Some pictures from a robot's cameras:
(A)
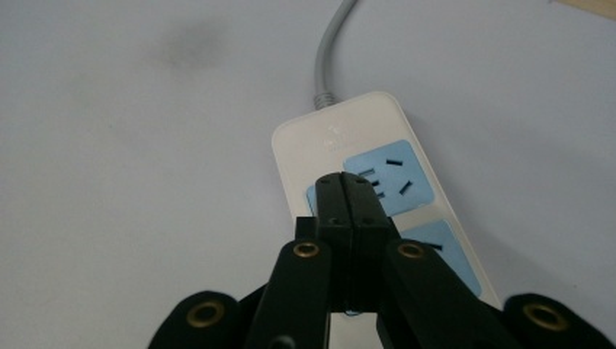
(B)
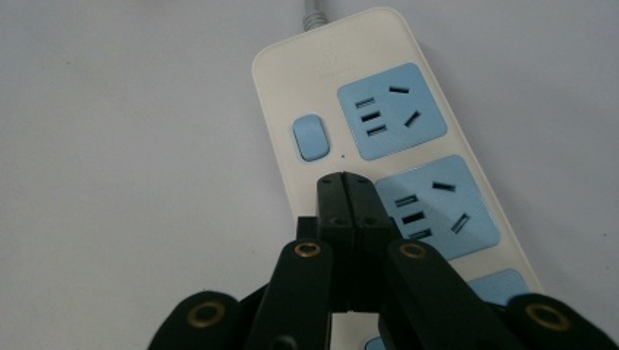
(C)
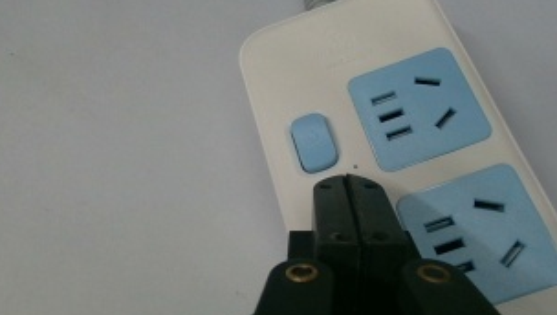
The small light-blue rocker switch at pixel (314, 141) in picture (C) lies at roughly 12 centimetres from the camera.
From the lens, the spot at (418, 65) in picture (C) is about 12 centimetres away.
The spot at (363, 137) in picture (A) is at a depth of 16 centimetres.
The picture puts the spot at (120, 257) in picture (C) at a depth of 15 centimetres.
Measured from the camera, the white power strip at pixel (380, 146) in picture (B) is 12 centimetres away.
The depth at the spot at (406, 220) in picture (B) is 11 centimetres.
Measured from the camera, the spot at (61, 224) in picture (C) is 16 centimetres away.
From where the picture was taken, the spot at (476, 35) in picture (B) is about 16 centimetres away.
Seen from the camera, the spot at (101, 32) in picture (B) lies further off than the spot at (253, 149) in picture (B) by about 4 centimetres.
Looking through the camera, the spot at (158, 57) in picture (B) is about 18 centimetres away.
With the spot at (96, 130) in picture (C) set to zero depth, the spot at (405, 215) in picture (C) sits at -7 centimetres.
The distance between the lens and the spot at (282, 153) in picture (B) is 13 centimetres.
